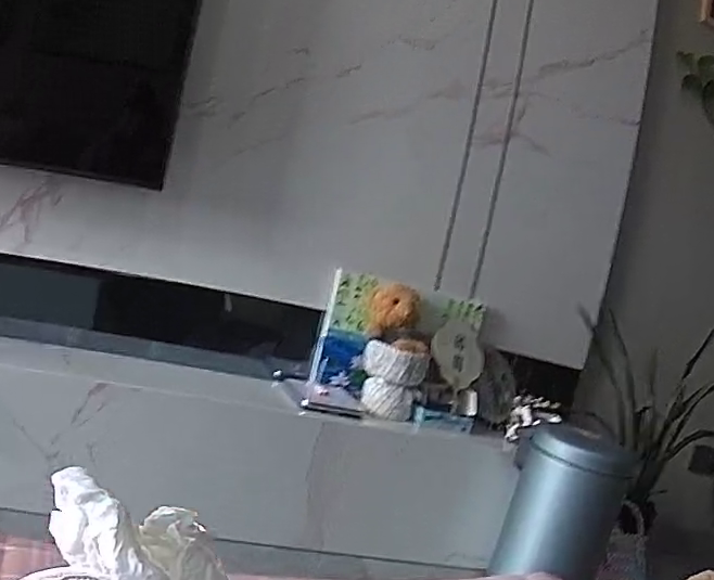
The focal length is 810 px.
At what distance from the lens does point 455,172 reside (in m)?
1.963

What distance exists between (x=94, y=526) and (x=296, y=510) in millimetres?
1599

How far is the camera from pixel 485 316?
2035 mm

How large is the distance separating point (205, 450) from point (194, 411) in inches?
3.43

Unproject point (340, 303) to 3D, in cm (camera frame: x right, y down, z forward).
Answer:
(-3.9, 3.0, 189.4)

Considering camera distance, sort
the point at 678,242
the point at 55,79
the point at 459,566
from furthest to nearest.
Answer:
the point at 678,242 → the point at 459,566 → the point at 55,79

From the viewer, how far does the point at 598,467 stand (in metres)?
1.632

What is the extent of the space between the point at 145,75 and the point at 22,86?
0.842 ft

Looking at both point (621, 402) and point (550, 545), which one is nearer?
point (550, 545)

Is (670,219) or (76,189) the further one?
(670,219)

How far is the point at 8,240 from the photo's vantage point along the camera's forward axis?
166.9 cm

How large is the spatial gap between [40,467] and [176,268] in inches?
21.55

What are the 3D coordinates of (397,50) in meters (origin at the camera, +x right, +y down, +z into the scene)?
(0.114, -0.574, 1.881)

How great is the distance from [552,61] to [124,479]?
146.6 cm

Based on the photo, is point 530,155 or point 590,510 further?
point 530,155

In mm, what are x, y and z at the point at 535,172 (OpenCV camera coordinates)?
(461, -307, 2029)

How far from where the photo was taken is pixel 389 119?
6.219ft

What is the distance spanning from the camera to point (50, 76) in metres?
1.552

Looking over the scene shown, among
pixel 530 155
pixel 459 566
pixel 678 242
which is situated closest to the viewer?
pixel 459 566

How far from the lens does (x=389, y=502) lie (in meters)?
1.740

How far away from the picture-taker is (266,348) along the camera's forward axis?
188.7 cm

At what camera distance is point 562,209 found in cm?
206.6

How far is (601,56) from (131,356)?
1.440m
